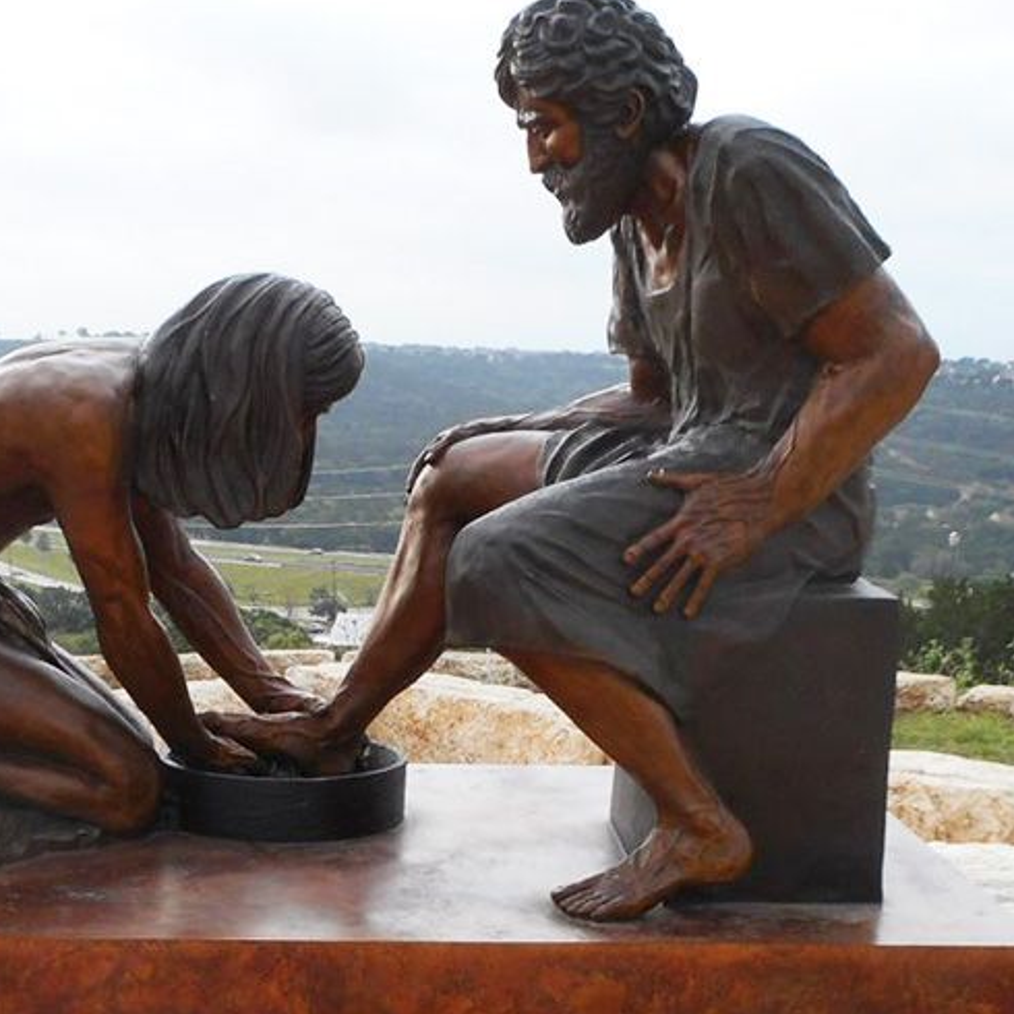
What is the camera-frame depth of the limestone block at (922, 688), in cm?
863.3
